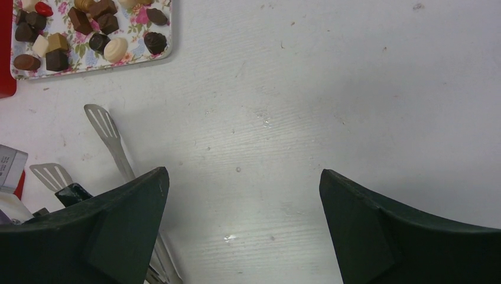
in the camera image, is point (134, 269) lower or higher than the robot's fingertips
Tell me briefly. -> In the camera image, point (134, 269) appears lower than the robot's fingertips.
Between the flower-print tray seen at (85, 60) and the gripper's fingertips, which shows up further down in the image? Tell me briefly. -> The gripper's fingertips are further down in the image.
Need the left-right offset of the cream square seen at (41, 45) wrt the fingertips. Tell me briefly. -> 12.3 inches to the left or so.
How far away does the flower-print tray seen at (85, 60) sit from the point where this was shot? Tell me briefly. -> Somewhere near 15.1 inches.
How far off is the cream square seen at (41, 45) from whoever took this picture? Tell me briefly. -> Approximately 15.2 inches.
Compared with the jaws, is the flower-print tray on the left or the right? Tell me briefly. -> Left for the flower-print tray.
